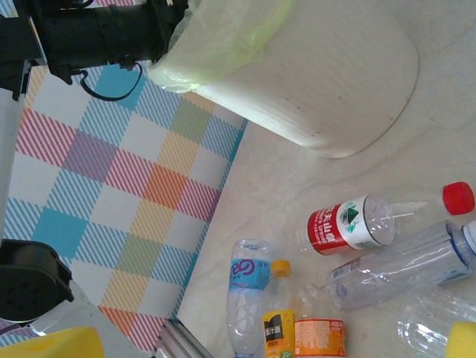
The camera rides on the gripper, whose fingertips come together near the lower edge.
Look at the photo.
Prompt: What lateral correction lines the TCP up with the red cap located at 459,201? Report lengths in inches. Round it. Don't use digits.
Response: Right by seven inches.

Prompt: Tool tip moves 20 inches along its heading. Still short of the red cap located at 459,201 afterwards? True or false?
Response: False.

